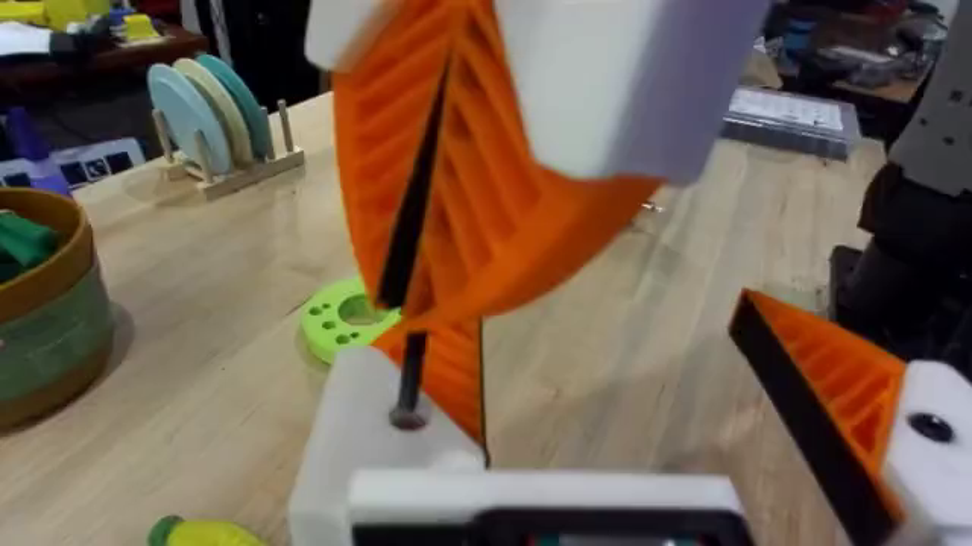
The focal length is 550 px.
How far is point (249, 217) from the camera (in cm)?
54.1
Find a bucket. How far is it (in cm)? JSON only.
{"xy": [53, 325], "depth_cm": 31.8}
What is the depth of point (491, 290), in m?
0.119
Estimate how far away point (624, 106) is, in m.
0.086
